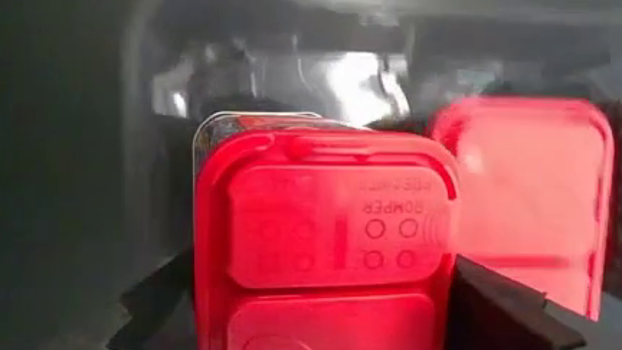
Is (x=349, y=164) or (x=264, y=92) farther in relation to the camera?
(x=264, y=92)

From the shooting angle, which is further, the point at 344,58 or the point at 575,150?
the point at 344,58

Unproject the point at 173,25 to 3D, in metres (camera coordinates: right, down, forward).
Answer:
(-0.057, -0.062, 0.189)

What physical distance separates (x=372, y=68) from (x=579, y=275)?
0.114 m

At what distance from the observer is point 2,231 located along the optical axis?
0.600 feet

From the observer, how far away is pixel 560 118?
11.7 cm

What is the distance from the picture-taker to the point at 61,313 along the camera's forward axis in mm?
188

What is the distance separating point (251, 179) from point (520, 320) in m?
0.045

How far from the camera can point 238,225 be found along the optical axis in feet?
0.242

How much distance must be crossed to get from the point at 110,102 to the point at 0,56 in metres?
0.048

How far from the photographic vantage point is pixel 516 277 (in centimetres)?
11.7

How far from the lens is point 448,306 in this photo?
0.285 feet

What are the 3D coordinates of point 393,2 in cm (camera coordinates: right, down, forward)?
(3.4, -7.3, 20.0)

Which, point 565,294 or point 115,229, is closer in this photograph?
point 565,294

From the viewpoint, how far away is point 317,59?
197 millimetres

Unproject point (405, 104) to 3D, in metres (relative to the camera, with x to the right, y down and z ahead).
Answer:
(0.039, -0.030, 0.202)

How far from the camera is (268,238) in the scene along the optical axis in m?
0.075

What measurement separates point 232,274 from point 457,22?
0.558ft

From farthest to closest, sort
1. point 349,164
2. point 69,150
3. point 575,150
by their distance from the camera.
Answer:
point 69,150
point 575,150
point 349,164

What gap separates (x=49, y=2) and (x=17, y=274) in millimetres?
113

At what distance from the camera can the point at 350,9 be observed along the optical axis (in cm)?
19.8

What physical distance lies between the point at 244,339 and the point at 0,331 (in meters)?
0.166

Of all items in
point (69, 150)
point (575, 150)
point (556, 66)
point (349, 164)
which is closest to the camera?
point (349, 164)
